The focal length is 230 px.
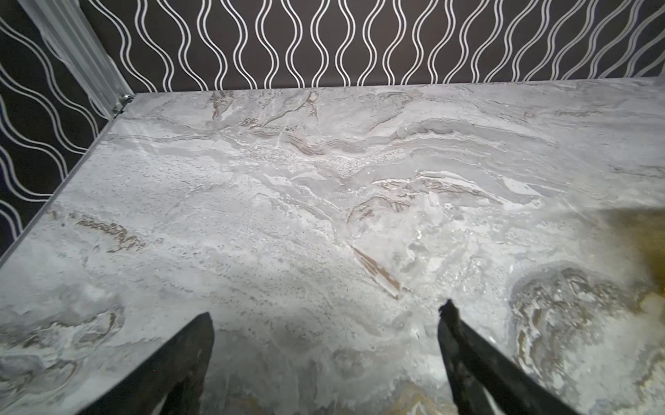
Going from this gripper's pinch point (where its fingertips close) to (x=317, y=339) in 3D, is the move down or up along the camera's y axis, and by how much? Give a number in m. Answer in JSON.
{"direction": "down", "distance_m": 0.040}

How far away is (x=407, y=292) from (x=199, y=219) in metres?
0.197

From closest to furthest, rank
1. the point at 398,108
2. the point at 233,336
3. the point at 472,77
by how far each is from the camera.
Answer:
1. the point at 233,336
2. the point at 398,108
3. the point at 472,77

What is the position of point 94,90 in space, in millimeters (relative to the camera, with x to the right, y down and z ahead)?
(-355, -156, 349)

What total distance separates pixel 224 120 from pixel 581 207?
0.427 meters

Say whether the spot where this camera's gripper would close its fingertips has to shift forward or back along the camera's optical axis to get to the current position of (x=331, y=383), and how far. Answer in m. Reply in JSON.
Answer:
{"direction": "forward", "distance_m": 0.051}

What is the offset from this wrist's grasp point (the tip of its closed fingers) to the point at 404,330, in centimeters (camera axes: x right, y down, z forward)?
(5.3, 3.6, 7.0)

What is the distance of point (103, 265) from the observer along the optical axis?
0.195 m

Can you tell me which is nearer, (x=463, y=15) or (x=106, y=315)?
(x=106, y=315)

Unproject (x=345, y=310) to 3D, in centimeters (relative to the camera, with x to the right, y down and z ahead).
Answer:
(1.2, 7.6, 17.4)

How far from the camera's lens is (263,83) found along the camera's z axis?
397 mm

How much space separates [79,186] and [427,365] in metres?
0.367

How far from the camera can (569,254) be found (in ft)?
0.662

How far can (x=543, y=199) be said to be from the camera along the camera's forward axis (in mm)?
241

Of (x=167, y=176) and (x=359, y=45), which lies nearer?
(x=167, y=176)

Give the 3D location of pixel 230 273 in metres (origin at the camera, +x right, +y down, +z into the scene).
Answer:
(-0.082, 0.056, 0.191)

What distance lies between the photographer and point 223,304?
0.176m

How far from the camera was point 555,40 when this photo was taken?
39.8 cm

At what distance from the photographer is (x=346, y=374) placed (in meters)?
0.149

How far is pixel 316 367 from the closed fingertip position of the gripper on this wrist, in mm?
77

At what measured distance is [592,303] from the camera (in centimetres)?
17.6

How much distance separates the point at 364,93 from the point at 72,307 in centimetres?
39.7

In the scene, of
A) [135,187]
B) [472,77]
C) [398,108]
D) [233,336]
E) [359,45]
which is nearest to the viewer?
[233,336]

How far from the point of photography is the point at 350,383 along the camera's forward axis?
0.481 feet

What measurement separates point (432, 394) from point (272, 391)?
99mm

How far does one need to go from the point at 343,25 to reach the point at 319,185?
0.260 m

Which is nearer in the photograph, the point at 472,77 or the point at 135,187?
the point at 135,187
